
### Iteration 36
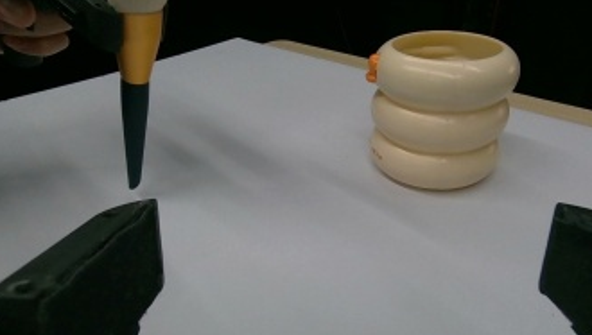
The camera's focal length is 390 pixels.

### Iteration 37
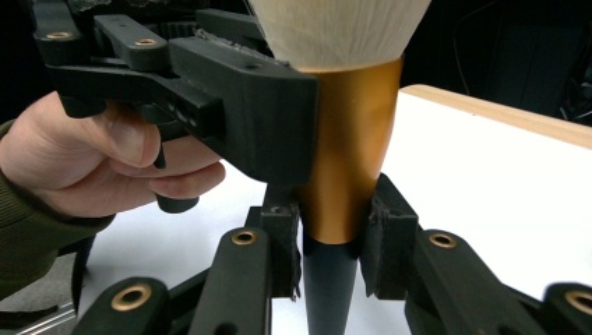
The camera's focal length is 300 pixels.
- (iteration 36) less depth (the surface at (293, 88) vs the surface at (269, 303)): the surface at (269, 303)
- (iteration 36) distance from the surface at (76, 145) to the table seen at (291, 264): 28.8 cm
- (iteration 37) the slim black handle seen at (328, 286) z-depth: 9.3 cm
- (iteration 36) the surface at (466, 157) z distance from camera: 27.6 cm
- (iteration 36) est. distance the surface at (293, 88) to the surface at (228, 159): 17.3 cm
